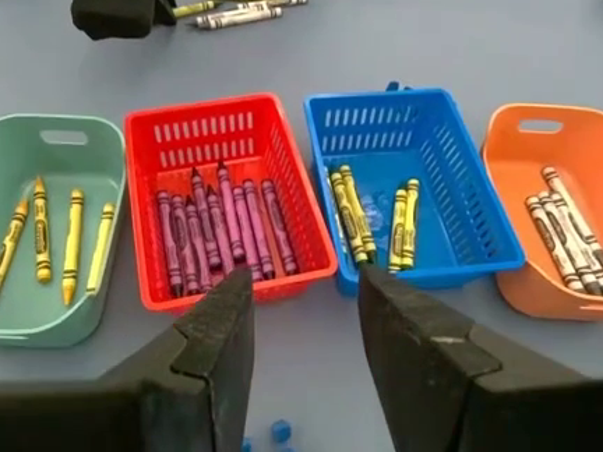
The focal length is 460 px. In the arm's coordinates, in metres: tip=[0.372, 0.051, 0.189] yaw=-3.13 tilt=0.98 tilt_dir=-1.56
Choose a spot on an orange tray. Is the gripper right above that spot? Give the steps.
Orange tray: pixel (589, 147)
Where the gripper would land: (276, 437)
Error right in the image: about 0.242 m
Error up in the image: about 0.199 m
Image right, in the arm's axes = (cos(yaw), sin(yaw)) = (cos(-3.13), sin(-3.13)) = (-1.000, -0.012)
Image up, in the arm's axes = (-sin(yaw), cos(yaw)) = (0.012, -1.000)
Move = error right * image right + error up * image up = 0.242 * (-1.000, -0.012) + 0.199 * (0.012, -1.000) = (-0.240, -0.202) m
New position = tip + move = (0.372, 0.051) + (-0.240, -0.202) = (0.132, -0.151) m
Length of the move = sqrt((-0.240)^2 + (-0.202)^2) = 0.314 m
Lined up (within 0.02 m)? 0.314 >= 0.02, so no
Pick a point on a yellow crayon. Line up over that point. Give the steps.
Yellow crayon: pixel (16, 226)
Where the gripper would land: (276, 437)
Error right in the image: about -0.183 m
Error up in the image: about 0.133 m
Image right, in the arm's axes = (cos(yaw), sin(yaw)) = (cos(-3.13), sin(-3.13)) = (-1.000, -0.012)
Image up, in the arm's axes = (-sin(yaw), cos(yaw)) = (0.012, -1.000)
Move = error right * image right + error up * image up = -0.183 * (-1.000, -0.012) + 0.133 * (0.012, -1.000) = (0.185, -0.131) m
New position = tip + move = (0.372, 0.051) + (0.185, -0.131) = (0.557, -0.080) m
Length of the move = sqrt(0.185^2 + (-0.131)^2) = 0.227 m
Already lined up (within 0.02 m)? 0.227 >= 0.02, so no
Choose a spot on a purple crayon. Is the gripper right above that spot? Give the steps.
Purple crayon: pixel (282, 240)
Where the gripper would land: (276, 437)
Error right in the image: about 0.005 m
Error up in the image: about 0.128 m
Image right, in the arm's axes = (cos(yaw), sin(yaw)) = (cos(-3.13), sin(-3.13)) = (-1.000, -0.012)
Image up, in the arm's axes = (-sin(yaw), cos(yaw)) = (0.012, -1.000)
Move = error right * image right + error up * image up = 0.005 * (-1.000, -0.012) + 0.128 * (0.012, -1.000) = (-0.003, -0.128) m
New position = tip + move = (0.372, 0.051) + (-0.003, -0.128) = (0.369, -0.077) m
Length of the move = sqrt((-0.003)^2 + (-0.128)^2) = 0.128 m
Lined up (within 0.02 m)? 0.128 >= 0.02, so no
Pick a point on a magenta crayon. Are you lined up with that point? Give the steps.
Magenta crayon: pixel (173, 271)
Where the gripper would land: (276, 437)
Error right in the image: about -0.069 m
Error up in the image: about 0.102 m
Image right, in the arm's axes = (cos(yaw), sin(yaw)) = (cos(-3.13), sin(-3.13)) = (-1.000, -0.012)
Image up, in the arm's axes = (-sin(yaw), cos(yaw)) = (0.012, -1.000)
Move = error right * image right + error up * image up = -0.069 * (-1.000, -0.012) + 0.102 * (0.012, -1.000) = (0.070, -0.101) m
New position = tip + move = (0.372, 0.051) + (0.070, -0.101) = (0.442, -0.050) m
Length of the move = sqrt(0.070^2 + (-0.101)^2) = 0.123 m
Lined up (within 0.02 m)? 0.123 >= 0.02, so no
